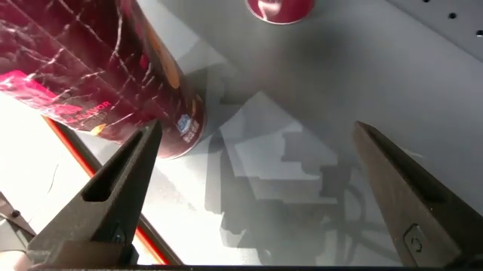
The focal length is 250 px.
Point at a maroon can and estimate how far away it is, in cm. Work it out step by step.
Position in the image: (279, 11)
Edge pixels: (251, 12), (309, 12)
Apparent size = 309 - 251 = 58 px
True size ≈ 5.5 cm
Depth = focal length · true size / apparent size = 250 · 5.5 / 58 = 23.7 cm
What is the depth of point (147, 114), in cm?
12.4
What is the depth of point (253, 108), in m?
0.224
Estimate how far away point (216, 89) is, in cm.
23.1
